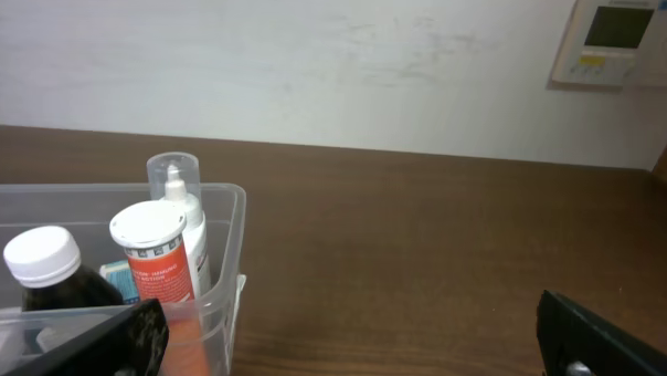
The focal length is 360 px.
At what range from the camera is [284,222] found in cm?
42.3

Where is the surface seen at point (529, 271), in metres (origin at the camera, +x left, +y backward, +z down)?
(-0.206, -0.372, 0.088)

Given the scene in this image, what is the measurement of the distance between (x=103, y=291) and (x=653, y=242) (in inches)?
22.56

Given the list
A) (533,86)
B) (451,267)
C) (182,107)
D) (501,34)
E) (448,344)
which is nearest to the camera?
(448,344)

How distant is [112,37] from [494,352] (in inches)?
25.67

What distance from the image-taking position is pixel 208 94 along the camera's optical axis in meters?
0.588

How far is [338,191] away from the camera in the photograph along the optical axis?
0.493 m

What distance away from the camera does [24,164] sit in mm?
507

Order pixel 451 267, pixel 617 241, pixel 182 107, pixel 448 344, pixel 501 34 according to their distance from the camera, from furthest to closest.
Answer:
1. pixel 182 107
2. pixel 501 34
3. pixel 617 241
4. pixel 451 267
5. pixel 448 344

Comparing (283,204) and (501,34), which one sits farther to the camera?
(501,34)

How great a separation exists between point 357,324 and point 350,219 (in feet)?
0.507

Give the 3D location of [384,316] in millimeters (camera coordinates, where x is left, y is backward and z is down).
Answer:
(-45, -310, 111)

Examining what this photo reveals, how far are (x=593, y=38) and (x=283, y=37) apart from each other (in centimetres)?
45.2

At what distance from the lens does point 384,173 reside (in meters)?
0.547

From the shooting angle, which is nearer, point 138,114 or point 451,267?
point 451,267

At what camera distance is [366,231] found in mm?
417

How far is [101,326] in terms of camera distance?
0.075m

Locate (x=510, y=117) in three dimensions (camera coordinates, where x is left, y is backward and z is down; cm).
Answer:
(-29.2, -58.4, -11.6)

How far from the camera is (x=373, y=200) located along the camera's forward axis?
0.477 m

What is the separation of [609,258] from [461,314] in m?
0.217

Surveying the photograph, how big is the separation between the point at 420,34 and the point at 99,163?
0.508 meters

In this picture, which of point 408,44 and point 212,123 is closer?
point 408,44

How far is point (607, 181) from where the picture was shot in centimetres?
56.7
